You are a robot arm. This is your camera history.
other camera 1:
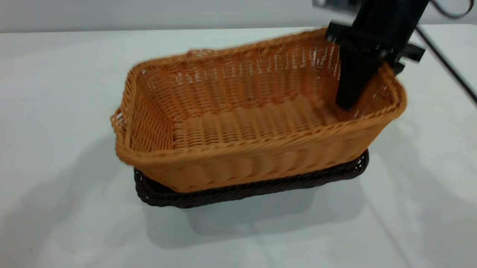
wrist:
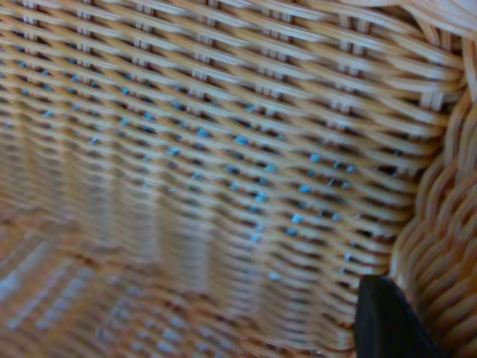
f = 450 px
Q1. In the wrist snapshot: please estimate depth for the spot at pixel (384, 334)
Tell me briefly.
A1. 9.3 centimetres.

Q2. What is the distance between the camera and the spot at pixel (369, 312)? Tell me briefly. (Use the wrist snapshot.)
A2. Approximately 10.8 centimetres.

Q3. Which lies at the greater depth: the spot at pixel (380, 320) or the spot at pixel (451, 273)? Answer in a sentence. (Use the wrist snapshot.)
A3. My answer is the spot at pixel (451, 273).

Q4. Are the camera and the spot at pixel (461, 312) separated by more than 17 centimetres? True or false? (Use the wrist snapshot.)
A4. false

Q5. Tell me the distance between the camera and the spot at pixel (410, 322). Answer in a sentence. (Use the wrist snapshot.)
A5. Its depth is about 9.8 centimetres.

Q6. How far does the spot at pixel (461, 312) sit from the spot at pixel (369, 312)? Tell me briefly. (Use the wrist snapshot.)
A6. Best guess: 2.3 centimetres.

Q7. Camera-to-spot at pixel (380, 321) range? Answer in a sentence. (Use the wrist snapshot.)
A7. It's about 9.8 centimetres away.

